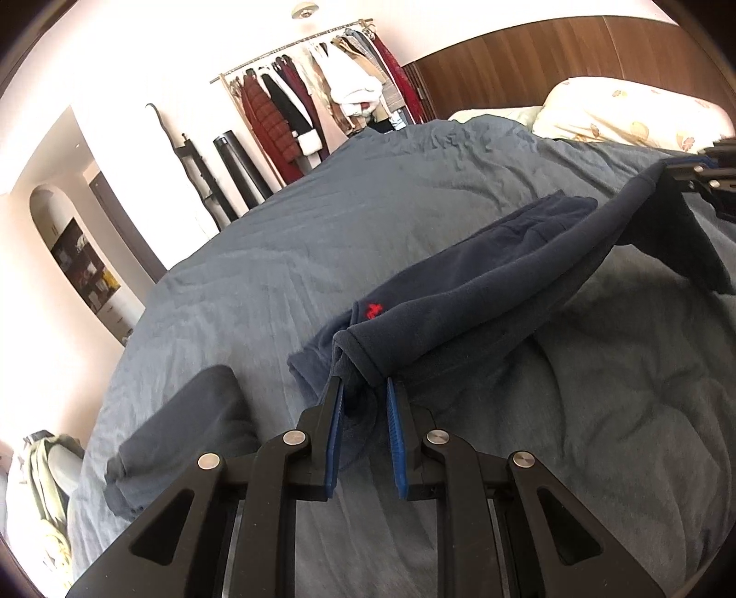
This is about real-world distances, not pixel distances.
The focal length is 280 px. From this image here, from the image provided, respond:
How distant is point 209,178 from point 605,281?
6.441ft

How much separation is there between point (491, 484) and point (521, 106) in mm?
1347

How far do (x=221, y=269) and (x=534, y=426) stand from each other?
86.6 centimetres

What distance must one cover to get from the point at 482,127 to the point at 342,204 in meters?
0.493

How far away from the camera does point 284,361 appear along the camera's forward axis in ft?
1.141

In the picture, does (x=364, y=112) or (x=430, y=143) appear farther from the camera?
(x=364, y=112)

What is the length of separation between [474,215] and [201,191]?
5.685ft

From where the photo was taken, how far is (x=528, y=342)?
0.202m

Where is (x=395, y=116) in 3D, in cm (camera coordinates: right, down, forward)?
(18.2, -111.9, 132.8)

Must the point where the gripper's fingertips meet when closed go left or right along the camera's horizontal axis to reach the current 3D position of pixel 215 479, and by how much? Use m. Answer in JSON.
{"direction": "left", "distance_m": 0.037}

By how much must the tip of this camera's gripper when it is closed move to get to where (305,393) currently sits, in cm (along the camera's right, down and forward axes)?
(-5.9, 4.9, 14.8)

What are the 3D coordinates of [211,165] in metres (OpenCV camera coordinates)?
(-0.979, -0.944, 1.452)

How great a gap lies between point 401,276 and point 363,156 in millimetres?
978

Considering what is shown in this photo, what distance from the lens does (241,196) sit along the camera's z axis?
1610 millimetres

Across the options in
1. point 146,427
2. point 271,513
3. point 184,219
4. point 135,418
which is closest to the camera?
point 271,513

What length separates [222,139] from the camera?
130.5 centimetres

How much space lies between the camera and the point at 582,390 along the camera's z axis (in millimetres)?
153

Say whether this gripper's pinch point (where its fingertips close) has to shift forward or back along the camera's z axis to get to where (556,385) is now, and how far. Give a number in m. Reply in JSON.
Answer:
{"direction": "forward", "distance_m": 0.037}

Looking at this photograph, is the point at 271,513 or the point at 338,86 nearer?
the point at 271,513

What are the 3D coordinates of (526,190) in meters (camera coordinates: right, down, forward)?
(0.291, -0.218, 0.411)

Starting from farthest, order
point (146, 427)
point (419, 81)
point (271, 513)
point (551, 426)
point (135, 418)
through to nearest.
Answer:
point (419, 81) → point (135, 418) → point (146, 427) → point (551, 426) → point (271, 513)

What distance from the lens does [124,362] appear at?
26.97 inches

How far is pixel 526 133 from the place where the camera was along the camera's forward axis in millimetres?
556

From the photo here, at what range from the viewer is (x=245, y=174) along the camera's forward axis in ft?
4.961

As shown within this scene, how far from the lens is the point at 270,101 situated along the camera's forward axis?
1099mm

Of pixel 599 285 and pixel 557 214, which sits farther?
pixel 557 214

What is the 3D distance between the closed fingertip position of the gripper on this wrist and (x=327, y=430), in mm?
52
